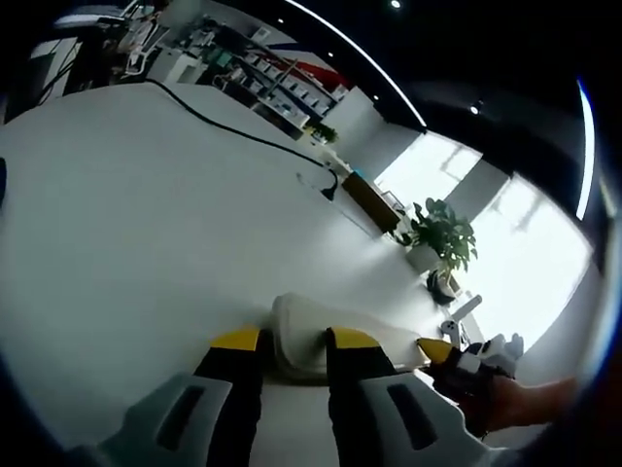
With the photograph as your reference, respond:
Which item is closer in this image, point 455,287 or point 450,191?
point 455,287

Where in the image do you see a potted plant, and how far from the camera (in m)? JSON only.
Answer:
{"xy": [438, 229], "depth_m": 0.796}

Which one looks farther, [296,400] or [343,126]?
[343,126]

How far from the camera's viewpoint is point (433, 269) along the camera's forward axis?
2.697ft

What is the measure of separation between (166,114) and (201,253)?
0.272 metres

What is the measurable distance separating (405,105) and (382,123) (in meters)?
1.220

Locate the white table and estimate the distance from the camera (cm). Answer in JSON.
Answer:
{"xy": [137, 243], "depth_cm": 10.0}

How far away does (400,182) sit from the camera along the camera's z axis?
3.676 metres

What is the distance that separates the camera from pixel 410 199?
10.771 ft

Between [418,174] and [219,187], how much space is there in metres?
4.078

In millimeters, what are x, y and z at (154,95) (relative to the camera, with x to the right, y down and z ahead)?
(-285, -264, 242)

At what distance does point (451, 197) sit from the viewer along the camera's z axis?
244.1cm

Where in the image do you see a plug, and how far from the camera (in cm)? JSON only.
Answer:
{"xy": [328, 194], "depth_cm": 50.4}

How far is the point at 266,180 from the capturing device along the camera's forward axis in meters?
0.323

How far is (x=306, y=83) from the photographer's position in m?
4.535

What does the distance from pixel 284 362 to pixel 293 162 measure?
520 millimetres

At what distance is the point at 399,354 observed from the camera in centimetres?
15.2

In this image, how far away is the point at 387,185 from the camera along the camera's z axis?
3950mm

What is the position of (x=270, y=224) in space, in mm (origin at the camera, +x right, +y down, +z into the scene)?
(-39, -12, 236)

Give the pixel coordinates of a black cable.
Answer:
[223,126]

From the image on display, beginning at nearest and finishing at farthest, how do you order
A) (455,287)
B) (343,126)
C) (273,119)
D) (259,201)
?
1. (259,201)
2. (455,287)
3. (273,119)
4. (343,126)

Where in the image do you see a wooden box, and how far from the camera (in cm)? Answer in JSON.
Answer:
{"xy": [373, 193], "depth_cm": 85.0}
